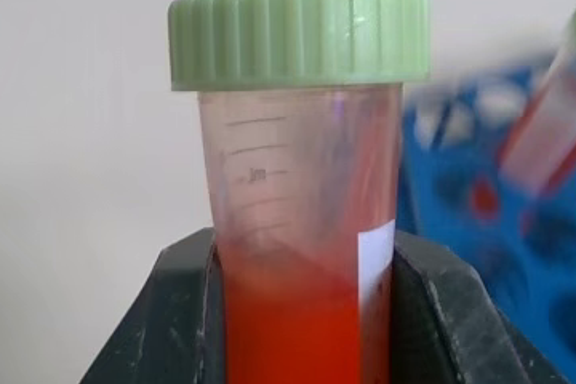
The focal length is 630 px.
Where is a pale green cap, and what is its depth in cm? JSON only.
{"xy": [308, 32], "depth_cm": 6.9}
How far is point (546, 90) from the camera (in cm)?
22.1
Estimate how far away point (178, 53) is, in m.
0.08
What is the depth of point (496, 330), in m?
0.07
